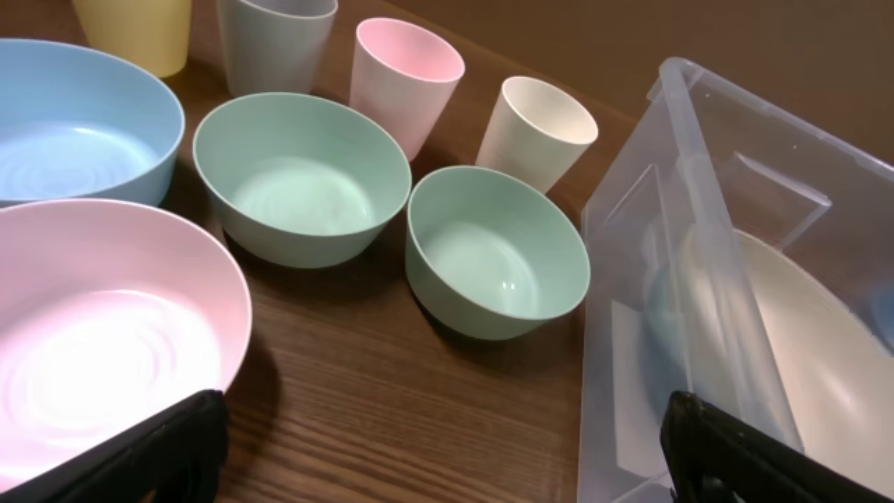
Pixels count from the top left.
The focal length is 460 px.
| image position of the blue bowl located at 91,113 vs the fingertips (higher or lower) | higher |
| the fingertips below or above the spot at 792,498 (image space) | above |
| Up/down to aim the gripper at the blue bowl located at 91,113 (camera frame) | up |
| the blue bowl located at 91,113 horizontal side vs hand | left |
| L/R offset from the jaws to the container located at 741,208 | right 24.5 cm |
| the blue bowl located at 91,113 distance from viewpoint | 26.8 cm |
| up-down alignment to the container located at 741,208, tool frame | down 6.1 cm |
